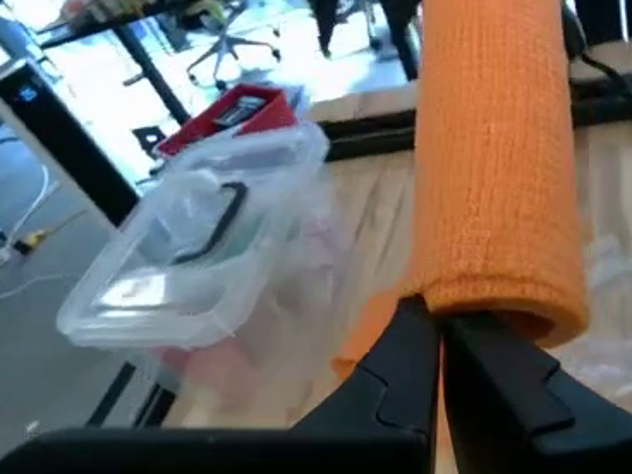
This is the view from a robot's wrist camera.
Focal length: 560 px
Going straight from the surface at [559, 165] to the surface at [60, 117] covers 183.7cm.
Seen from the camera, of the surface at [11, 395] and the surface at [545, 411] the further one is the surface at [11, 395].
The surface at [559, 165] sits deeper in the scene than the surface at [428, 409], by 4.4cm.
The estimated depth of the surface at [586, 117] from the camera is 62.4cm.
Looking through the camera, the surface at [60, 117] is about 172.4cm away.
From where the picture was taken, the surface at [7, 193] is about 383.5cm away.
